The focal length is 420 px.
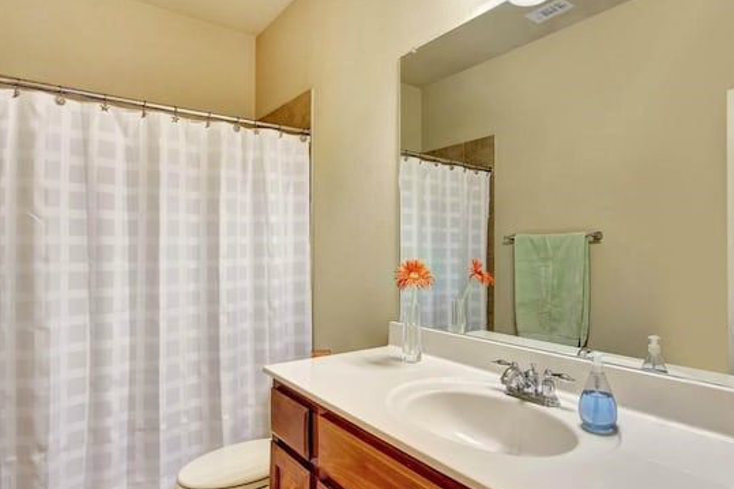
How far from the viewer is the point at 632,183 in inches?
38.9

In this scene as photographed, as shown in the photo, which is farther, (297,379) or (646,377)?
(297,379)

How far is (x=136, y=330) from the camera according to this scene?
1739 millimetres

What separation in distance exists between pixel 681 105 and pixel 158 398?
6.59ft

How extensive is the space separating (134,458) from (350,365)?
108 cm

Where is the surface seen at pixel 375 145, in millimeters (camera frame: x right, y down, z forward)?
(36, -402, 1679)

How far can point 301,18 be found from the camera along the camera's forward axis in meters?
2.18

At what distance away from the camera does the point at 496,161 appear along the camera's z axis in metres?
1.33

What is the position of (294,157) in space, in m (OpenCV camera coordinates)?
(-0.35, -0.43, 2.06)

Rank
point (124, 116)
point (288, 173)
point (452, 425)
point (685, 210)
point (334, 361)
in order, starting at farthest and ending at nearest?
1. point (288, 173)
2. point (124, 116)
3. point (334, 361)
4. point (452, 425)
5. point (685, 210)

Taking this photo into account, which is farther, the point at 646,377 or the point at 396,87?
the point at 396,87

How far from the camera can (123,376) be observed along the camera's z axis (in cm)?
169

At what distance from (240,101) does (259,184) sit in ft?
3.10

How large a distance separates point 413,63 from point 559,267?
2.94 feet

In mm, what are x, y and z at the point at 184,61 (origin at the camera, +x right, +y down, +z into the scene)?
(-1047, -1054, 2453)

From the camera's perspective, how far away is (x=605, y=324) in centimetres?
104

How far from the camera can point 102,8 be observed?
222 cm

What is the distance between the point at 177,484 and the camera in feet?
4.85

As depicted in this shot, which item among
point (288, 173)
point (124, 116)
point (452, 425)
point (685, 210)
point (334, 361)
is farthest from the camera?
point (288, 173)

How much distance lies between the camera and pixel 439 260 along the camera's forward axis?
1.49 metres

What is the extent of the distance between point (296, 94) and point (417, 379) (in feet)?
5.38

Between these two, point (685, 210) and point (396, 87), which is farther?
point (396, 87)

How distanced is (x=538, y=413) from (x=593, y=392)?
0.15m
